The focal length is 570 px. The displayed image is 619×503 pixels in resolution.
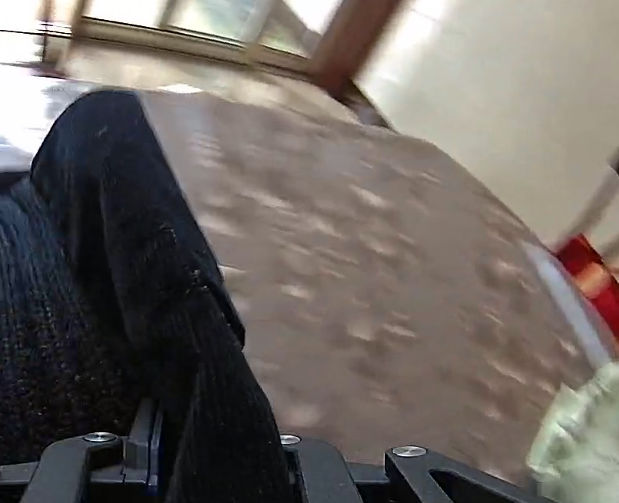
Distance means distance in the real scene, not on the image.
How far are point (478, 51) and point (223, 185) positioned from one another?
6.641ft

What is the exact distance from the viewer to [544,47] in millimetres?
1941

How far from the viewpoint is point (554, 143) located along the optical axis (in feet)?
6.356

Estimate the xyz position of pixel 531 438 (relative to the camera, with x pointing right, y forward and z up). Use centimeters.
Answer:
(20.2, 46.2, -15.9)

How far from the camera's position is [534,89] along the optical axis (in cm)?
199.1

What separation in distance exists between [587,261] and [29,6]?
2.170 meters

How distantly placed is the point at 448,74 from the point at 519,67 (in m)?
0.359

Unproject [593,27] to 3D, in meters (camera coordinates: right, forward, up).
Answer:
(1.054, 1.770, 0.790)

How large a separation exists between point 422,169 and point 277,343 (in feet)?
1.297

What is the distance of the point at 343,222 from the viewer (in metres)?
0.527

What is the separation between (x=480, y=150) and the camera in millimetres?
2201

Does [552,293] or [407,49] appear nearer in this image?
[552,293]

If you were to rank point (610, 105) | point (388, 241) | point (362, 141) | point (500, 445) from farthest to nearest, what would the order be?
1. point (610, 105)
2. point (362, 141)
3. point (388, 241)
4. point (500, 445)

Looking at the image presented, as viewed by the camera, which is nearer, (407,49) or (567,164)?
(567,164)

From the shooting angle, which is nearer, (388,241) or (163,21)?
(388,241)

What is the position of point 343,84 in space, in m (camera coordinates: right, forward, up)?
(0.189, 2.776, 0.821)

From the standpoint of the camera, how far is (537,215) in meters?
2.000

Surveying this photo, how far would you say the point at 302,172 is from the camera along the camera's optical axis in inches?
21.74

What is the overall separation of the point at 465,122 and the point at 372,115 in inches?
21.18

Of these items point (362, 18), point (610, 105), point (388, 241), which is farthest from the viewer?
point (362, 18)

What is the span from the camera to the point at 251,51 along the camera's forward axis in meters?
2.516

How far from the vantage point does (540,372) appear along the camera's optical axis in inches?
21.27

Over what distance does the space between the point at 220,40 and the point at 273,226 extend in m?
2.175
